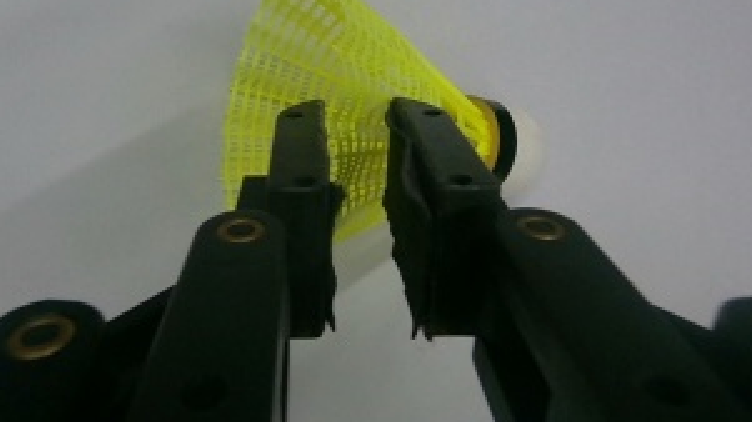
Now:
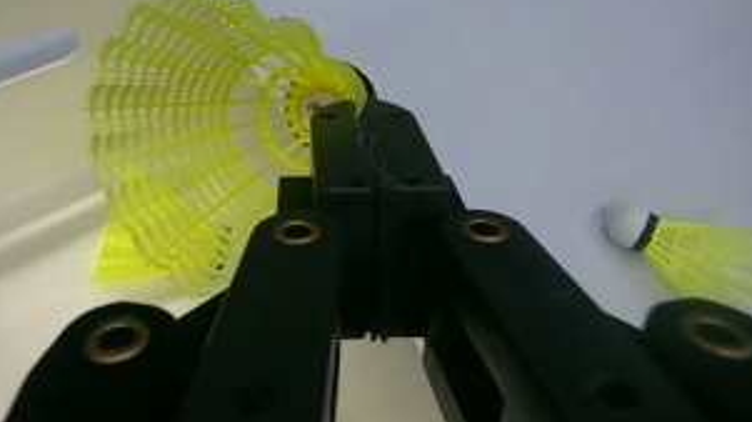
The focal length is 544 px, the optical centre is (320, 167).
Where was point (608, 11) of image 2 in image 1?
[694, 26]
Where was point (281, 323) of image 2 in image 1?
on the gripper
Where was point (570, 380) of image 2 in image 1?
on the gripper
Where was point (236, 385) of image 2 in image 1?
on the gripper
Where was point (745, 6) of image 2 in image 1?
out of view
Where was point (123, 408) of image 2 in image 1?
on the gripper
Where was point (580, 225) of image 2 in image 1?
out of view
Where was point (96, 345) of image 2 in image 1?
on the gripper
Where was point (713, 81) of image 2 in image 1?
out of view
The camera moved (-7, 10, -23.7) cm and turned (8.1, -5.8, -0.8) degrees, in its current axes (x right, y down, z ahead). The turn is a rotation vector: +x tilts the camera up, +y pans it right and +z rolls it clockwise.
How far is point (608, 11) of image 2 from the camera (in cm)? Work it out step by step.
Match in image 1: (694, 26)
Lens distortion: small
Without the rotation = (694, 26) rotated by (-8.1, 5.8, 0.8) degrees = (771, 104)
Shift in x = 771 - 608 = 163 px
Pixels from centre = 771 - 320 = 451 px
Depth = (focal length * move right - pixels from centre * move ahead) / shift = (544 * (-7) - 451 * (-23.7)) / 163 = (-3808 - (-10688.7)) / 163 = 6880.7 / 163 = 42.2 cm
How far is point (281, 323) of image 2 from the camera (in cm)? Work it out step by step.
Match in image 1: it moves with the camera, so can't triangulate
Depth by eye: about 6.2 cm
